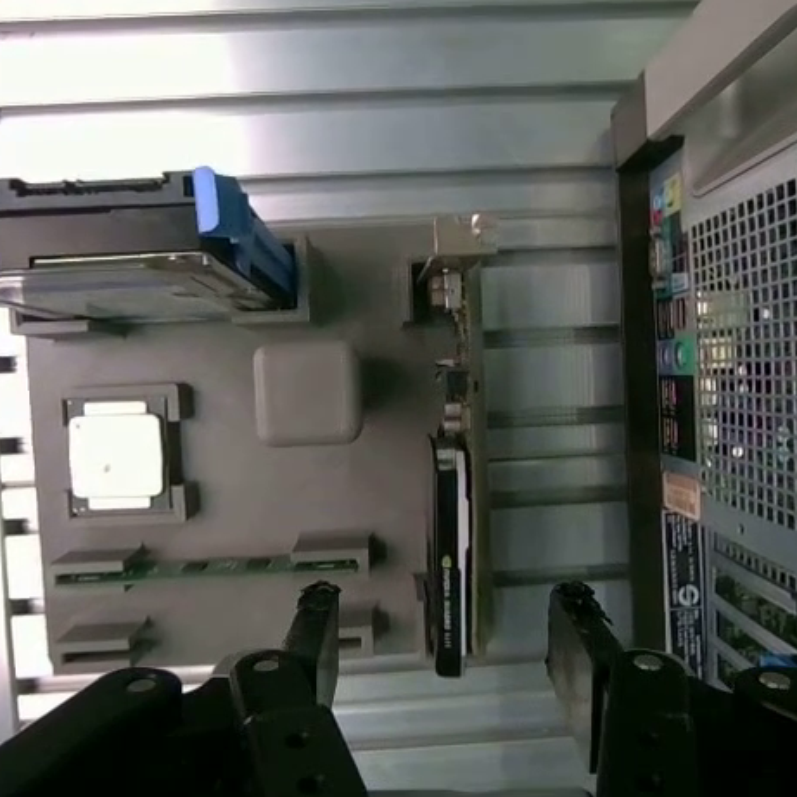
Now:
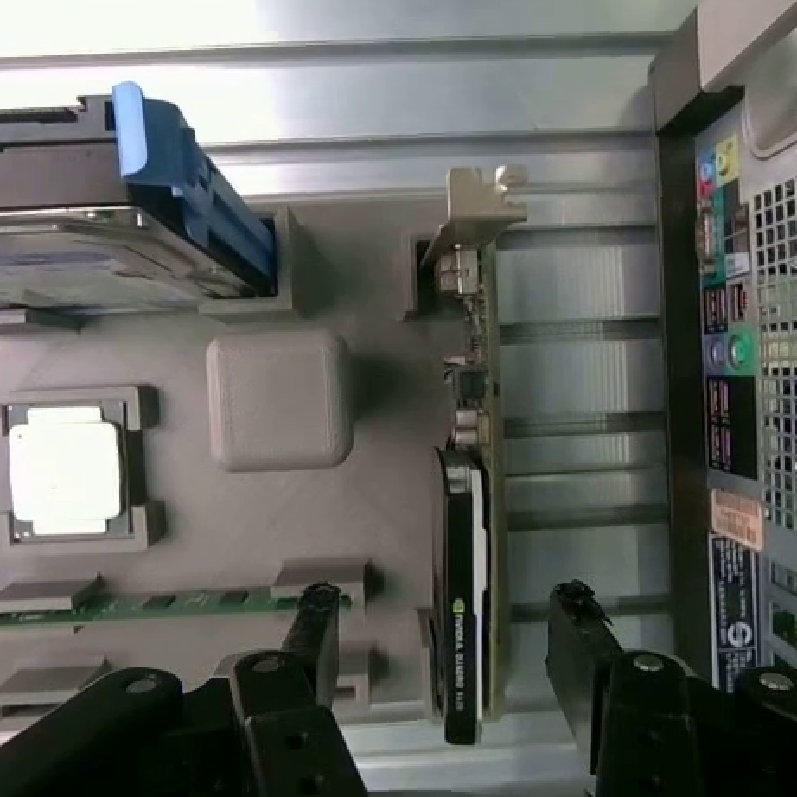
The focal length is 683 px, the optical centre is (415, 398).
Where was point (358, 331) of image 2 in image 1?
[364, 336]
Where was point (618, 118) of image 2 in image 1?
[585, 154]
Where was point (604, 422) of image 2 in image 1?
[574, 415]
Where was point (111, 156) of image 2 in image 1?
[189, 217]
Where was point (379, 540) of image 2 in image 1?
[381, 513]
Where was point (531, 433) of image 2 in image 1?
[512, 424]
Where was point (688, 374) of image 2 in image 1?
[643, 373]
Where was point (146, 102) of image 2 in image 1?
[217, 179]
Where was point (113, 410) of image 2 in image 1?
[156, 404]
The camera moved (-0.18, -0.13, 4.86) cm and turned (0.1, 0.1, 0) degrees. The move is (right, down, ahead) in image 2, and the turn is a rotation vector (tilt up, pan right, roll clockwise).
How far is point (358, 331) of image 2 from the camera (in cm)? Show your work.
Match in image 1: (364, 336)
Lens distortion: small
With the camera's turn undone = (364, 336) rotated by (-0.1, -0.1, 0) degrees = (363, 337)
Parallax in y = 337 - 331 = 6 px, too small to triangulate
Depth by eye ≈ 27.9 cm
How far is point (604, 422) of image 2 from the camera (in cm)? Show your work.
Match in image 1: (574, 415)
Lens distortion: small
With the camera's turn undone = (574, 415) rotated by (-0.1, -0.1, 0) degrees = (573, 416)
Parallax in x = 573 - 604 = -31 px
Pixels from centre = 573 - 415 = 158 px
Depth = (focal length * move right - pixels from centre * move ahead) / parallax = (683 * (-0.18) - 158 * 4.86) / (-31) = (-122.94 - 767.88) / (-31) = -890.82 / (-31) = 28.7 cm
